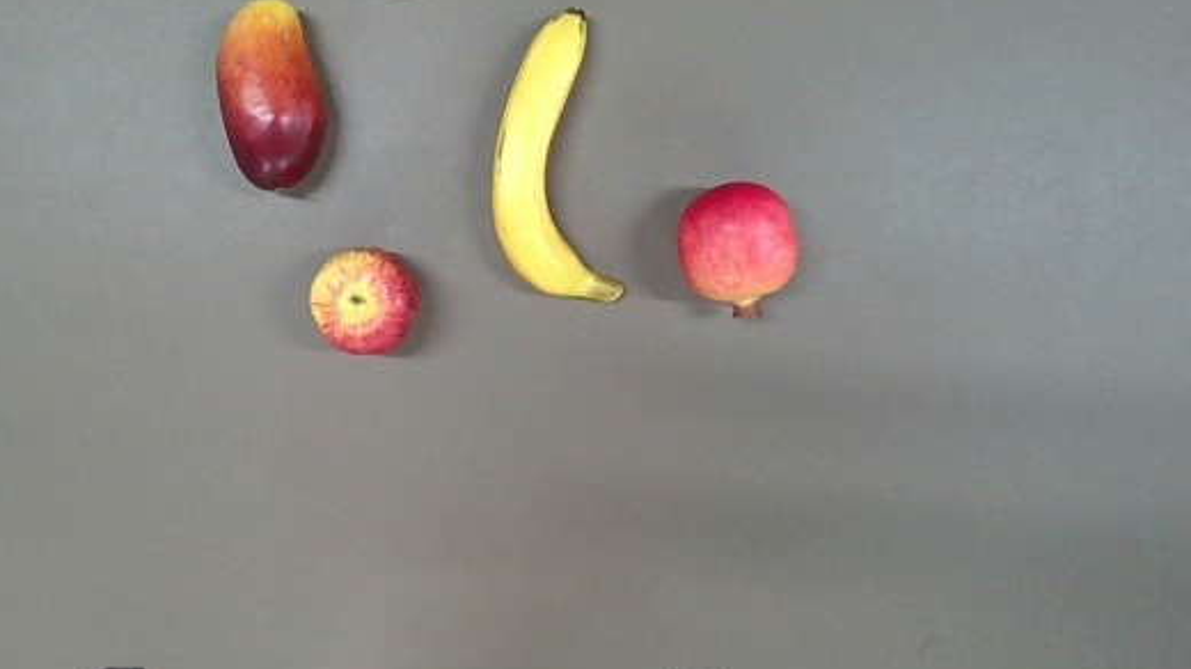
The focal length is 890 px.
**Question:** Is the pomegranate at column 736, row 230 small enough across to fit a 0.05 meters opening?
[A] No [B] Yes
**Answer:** A

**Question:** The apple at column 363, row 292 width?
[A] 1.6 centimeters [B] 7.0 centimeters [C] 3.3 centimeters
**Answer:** B

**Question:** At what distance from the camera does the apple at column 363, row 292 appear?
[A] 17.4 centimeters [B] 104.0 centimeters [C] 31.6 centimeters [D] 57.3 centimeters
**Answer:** D

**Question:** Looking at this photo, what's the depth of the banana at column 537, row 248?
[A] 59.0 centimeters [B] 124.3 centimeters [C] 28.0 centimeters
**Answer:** A

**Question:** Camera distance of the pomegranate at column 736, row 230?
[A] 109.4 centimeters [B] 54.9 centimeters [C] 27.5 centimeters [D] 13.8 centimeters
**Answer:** B

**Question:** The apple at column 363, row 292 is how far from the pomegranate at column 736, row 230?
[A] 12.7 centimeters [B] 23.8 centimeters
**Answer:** B

